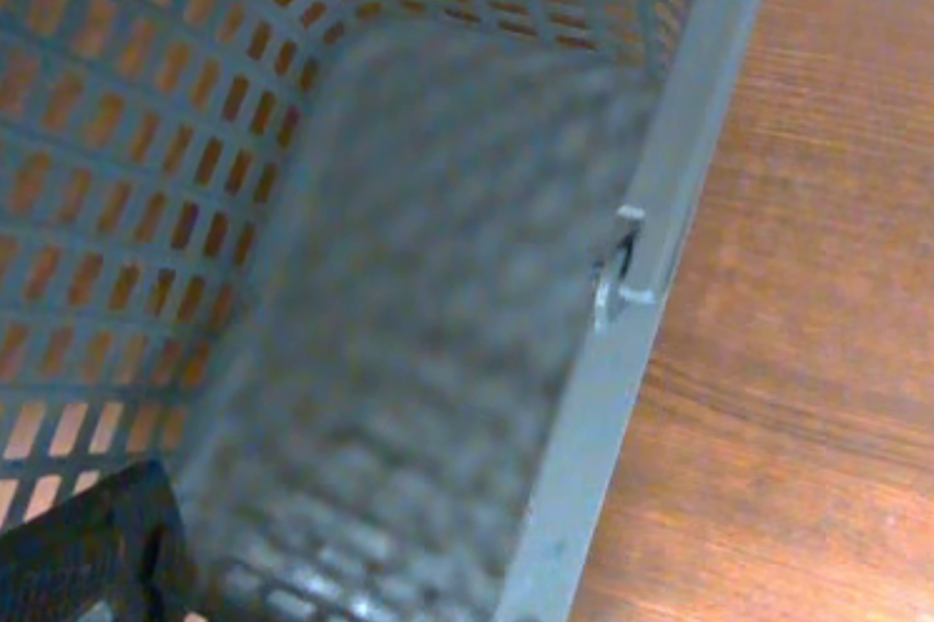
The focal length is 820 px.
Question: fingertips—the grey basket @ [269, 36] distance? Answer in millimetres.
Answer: 422 millimeters.

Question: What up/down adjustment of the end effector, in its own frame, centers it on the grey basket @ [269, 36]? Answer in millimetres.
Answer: 38 millimeters down.

